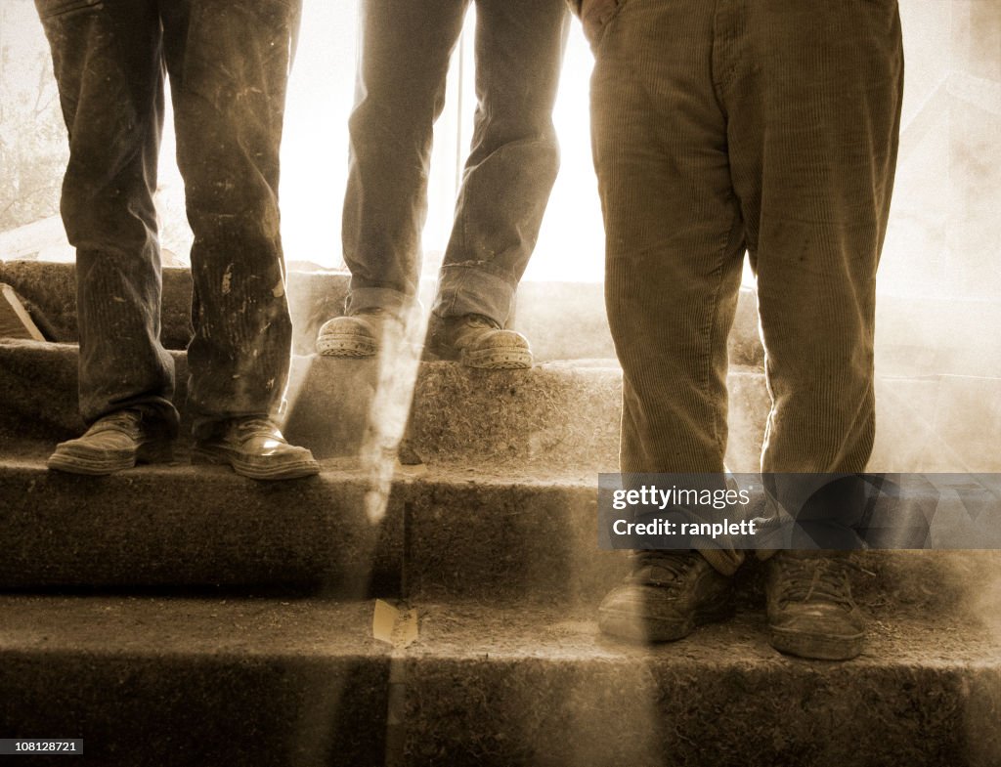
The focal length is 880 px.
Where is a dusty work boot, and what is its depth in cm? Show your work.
Location: (665, 597)
Endpoints: (597, 616), (728, 580)
Size in the image = sqrt((728 - 597)**2 + (616 - 580)**2) = 136 px
Physical size ~ 17.9 cm
Depth = focal length * physical size / size in the image = 880 * 17.9 / 136 = 115.8 cm
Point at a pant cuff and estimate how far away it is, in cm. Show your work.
Location: (473, 294)
Endpoints: (438, 289), (513, 300)
Size in the image = sqrt((513 - 438)**2 + (300 - 289)**2) = 76 px
Physical size ~ 14.9 cm
Depth = focal length * physical size / size in the image = 880 * 14.9 / 76 = 172.5 cm
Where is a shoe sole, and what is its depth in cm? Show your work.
Location: (659, 625)
Endpoints: (599, 628), (732, 616)
Size in the image = sqrt((732 - 599)**2 + (628 - 616)**2) = 134 px
Physical size ~ 17.1 cm
Depth = focal length * physical size / size in the image = 880 * 17.1 / 134 = 112.3 cm
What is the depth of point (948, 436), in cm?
151.5
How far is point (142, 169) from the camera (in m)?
1.47
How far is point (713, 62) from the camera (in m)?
1.16
